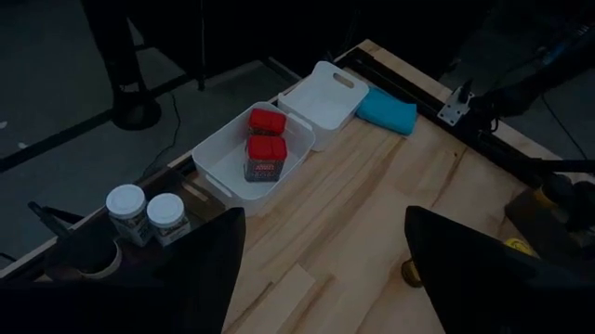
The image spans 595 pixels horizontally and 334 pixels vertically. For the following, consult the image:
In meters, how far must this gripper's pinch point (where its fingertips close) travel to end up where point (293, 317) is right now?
0.399

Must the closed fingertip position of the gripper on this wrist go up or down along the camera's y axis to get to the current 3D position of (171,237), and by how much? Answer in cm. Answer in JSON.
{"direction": "down", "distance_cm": 7.3}

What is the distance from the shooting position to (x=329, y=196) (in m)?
0.592

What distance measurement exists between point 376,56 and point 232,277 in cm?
94.4

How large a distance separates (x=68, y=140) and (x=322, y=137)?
56.15 inches

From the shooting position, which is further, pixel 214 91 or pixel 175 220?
pixel 214 91

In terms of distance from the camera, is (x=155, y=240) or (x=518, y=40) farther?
(x=518, y=40)

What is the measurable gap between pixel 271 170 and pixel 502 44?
3.525m

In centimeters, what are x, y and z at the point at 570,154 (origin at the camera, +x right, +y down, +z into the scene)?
(209.2, -11.7, 230.0)

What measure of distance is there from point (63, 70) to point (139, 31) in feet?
1.711

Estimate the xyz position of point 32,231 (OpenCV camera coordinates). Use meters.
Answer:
(-1.051, 0.244, 1.171)

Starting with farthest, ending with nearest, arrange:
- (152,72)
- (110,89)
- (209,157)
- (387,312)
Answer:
1. (152,72)
2. (110,89)
3. (209,157)
4. (387,312)

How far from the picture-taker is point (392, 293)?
1.660 feet

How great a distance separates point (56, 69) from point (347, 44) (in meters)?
1.624

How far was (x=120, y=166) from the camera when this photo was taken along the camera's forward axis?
141.4 centimetres

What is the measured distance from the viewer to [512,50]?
301.9 centimetres

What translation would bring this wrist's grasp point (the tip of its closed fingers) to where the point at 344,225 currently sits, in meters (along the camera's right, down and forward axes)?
(0.073, 0.086, 0.451)

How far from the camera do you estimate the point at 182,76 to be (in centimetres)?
184.1

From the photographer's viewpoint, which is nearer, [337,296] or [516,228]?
[337,296]

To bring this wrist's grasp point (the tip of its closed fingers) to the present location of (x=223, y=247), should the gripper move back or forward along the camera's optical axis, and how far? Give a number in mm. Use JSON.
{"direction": "back", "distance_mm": 26}

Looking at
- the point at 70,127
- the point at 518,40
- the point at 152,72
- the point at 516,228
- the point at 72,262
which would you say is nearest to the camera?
the point at 72,262

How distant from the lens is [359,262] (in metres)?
0.526

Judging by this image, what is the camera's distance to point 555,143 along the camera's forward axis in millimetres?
2342

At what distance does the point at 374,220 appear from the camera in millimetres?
582

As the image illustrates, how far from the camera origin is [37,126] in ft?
4.739

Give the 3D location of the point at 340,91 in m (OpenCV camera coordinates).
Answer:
(0.097, -0.184, 0.706)

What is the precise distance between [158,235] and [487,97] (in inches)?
28.78
